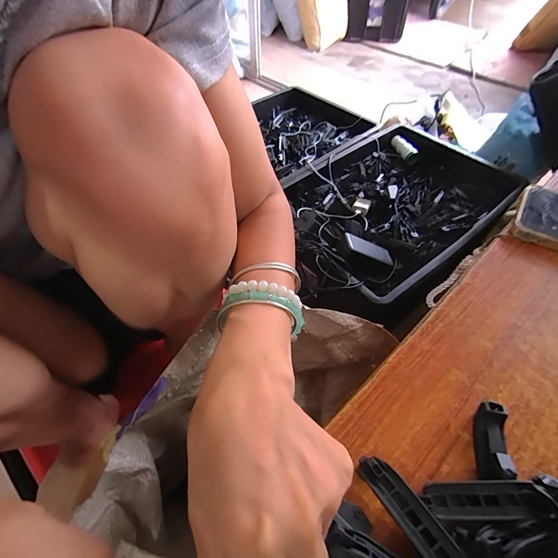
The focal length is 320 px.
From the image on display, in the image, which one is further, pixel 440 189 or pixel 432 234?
pixel 440 189

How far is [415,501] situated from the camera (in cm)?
17.9

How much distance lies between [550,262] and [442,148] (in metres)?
0.77

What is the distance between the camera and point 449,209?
864 millimetres

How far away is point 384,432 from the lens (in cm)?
21.9

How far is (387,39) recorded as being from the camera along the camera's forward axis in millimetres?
2255

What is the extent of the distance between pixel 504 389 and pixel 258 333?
0.19m

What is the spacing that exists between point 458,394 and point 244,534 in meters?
0.19

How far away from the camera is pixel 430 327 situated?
0.881 ft

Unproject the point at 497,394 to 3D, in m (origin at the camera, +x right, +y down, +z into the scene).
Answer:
(0.158, 0.085, 0.237)

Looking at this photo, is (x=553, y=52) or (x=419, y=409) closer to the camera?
(x=419, y=409)

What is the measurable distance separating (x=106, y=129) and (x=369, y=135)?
993 mm

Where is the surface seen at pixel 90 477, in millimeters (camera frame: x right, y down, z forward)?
(-132, 138, 210)

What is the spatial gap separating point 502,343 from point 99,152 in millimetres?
302

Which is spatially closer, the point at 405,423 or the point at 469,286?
the point at 405,423

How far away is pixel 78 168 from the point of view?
0.438 feet

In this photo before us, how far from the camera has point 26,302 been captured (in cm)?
22.2

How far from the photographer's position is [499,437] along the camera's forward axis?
0.693 feet

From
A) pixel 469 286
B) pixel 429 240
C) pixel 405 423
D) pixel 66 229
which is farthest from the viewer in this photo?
pixel 429 240

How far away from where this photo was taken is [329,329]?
311 mm

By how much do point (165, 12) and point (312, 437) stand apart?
227mm

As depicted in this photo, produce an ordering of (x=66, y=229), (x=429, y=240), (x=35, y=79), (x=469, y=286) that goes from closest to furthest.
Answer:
(x=35, y=79) < (x=66, y=229) < (x=469, y=286) < (x=429, y=240)

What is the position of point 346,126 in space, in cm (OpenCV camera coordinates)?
(22.2, -50.8, 108.0)
